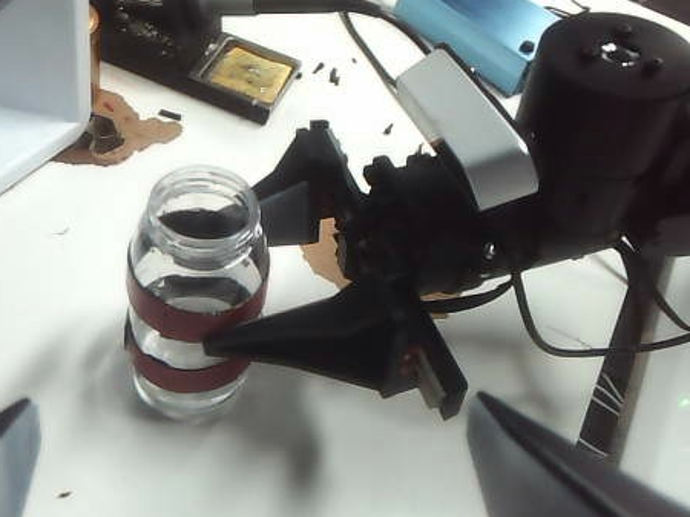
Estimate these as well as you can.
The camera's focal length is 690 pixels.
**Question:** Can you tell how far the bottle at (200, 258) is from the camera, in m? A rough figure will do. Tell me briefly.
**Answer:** The z-distance from the camera to the bottle at (200, 258) is 0.27 metres.

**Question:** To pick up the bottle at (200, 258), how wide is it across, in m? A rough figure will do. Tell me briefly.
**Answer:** Measured across, the bottle at (200, 258) comes to 0.06 metres.

